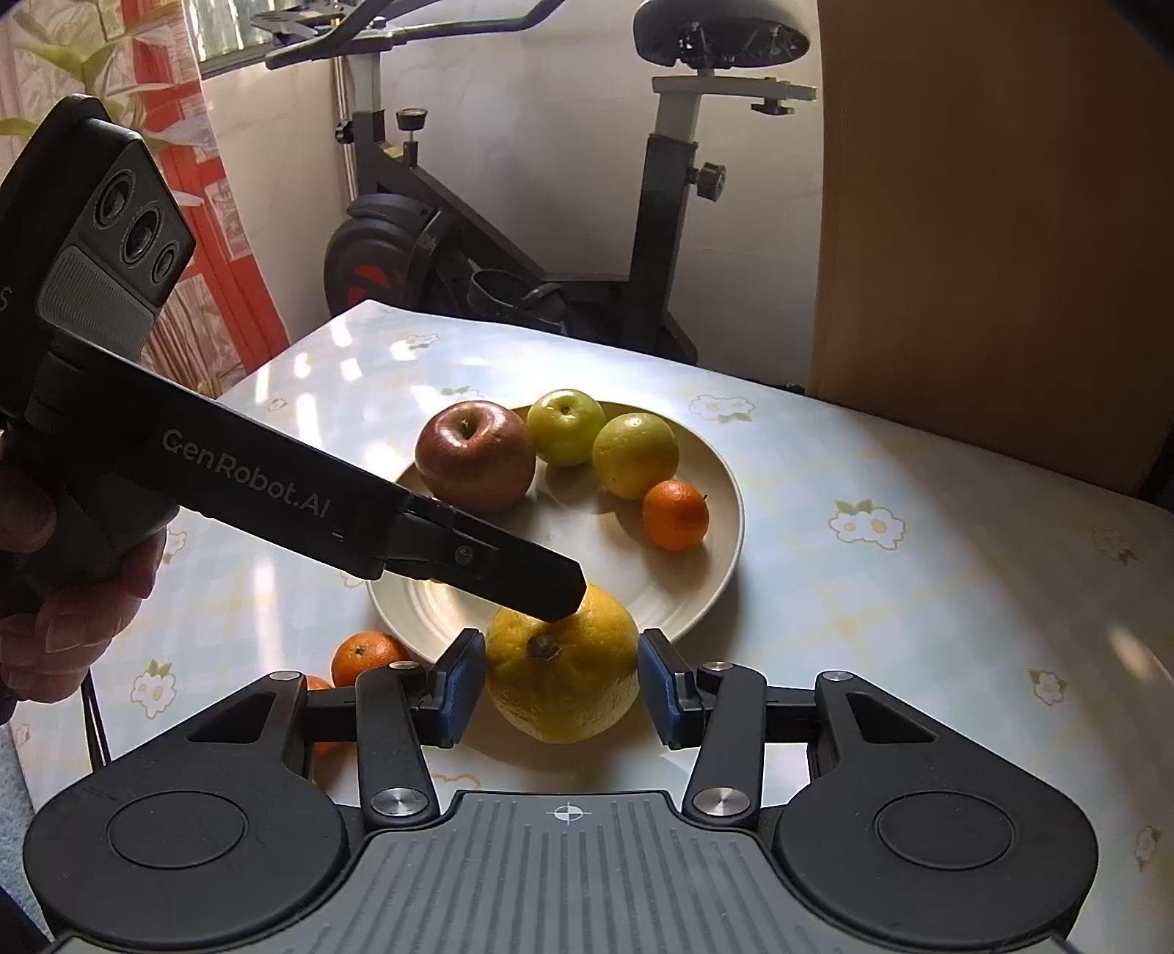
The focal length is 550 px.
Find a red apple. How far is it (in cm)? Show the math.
Pixel: (475, 452)
Opposite edges: (414, 456), (535, 456)
Size in pixels = 535 - 414 = 121 px
True size ~ 6.6 cm
Depth = focal length * true size / size in pixels = 550 * 6.6 / 121 = 30.0 cm
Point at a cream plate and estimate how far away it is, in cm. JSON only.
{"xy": [569, 514], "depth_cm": 30.9}
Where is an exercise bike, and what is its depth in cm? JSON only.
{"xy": [409, 246], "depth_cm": 91.4}
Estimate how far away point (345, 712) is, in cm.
8.9
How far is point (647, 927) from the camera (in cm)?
3.8
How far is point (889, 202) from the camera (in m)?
0.27
